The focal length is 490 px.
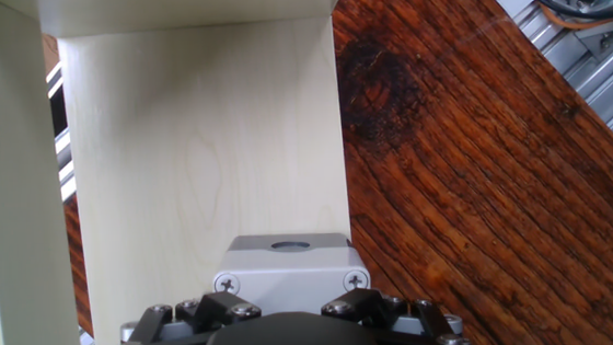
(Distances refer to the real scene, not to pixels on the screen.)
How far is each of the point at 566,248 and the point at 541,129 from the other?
147 millimetres

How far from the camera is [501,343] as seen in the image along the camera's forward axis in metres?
0.610

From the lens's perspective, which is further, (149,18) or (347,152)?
(347,152)

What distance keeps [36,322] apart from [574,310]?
23.72 inches

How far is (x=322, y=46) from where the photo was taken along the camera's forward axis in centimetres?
30.6

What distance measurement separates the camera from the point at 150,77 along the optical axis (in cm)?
30.1

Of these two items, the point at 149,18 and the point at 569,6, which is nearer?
the point at 149,18

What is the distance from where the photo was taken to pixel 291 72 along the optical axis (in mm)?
306

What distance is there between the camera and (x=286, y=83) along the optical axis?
12.08 inches

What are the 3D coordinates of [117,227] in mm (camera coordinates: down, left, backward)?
(34, 118, -309)

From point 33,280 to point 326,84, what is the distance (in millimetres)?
190

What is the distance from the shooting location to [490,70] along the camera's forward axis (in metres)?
0.580

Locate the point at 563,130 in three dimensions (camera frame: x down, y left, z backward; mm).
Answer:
(-50, -305, -593)

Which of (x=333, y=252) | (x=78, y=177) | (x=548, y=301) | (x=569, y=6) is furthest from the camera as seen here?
(x=548, y=301)

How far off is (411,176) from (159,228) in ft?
1.152

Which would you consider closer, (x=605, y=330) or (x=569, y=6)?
(x=569, y=6)

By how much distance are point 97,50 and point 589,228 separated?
57.8 cm

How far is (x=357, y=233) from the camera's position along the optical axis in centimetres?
58.7

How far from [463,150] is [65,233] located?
455mm

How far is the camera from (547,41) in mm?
582

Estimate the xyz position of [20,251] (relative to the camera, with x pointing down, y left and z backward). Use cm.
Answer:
(3.3, 12.1, -21.0)

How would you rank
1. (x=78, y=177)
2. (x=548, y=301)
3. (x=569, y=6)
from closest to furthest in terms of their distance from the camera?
1. (x=78, y=177)
2. (x=569, y=6)
3. (x=548, y=301)

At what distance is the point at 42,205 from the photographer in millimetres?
237
